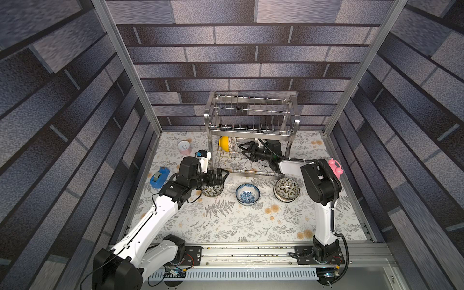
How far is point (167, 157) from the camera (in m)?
1.097
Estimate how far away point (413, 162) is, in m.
0.658
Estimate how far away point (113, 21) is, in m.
0.762
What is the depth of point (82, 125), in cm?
63.2
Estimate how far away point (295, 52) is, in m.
0.878
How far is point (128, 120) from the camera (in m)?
0.925
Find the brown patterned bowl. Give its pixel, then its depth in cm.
(233, 140), 111.1 cm
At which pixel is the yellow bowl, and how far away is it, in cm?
(223, 141), 102.6 cm
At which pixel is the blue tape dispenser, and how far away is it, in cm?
(160, 177), 96.0 cm
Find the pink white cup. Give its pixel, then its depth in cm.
(184, 146), 107.1 cm
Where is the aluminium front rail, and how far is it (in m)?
(246, 255), 0.771 m
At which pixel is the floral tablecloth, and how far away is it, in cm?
(249, 210), 88.8 cm
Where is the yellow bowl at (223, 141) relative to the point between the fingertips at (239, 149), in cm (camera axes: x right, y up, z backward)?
-9.1, 4.2, -6.7
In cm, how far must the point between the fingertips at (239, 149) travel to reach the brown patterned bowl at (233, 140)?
16.5
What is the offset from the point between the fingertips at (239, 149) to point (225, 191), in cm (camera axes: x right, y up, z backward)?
-7.8, -22.7, 0.7
